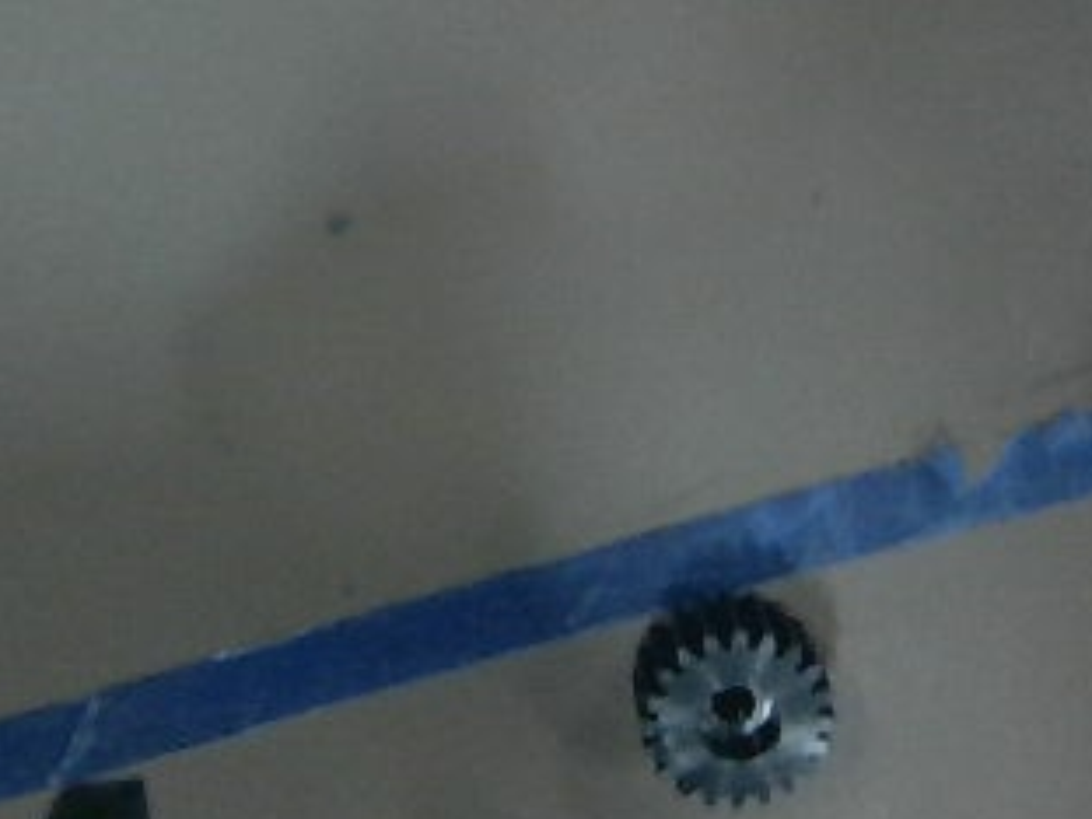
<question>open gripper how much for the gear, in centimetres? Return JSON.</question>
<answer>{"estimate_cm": 2.1}</answer>
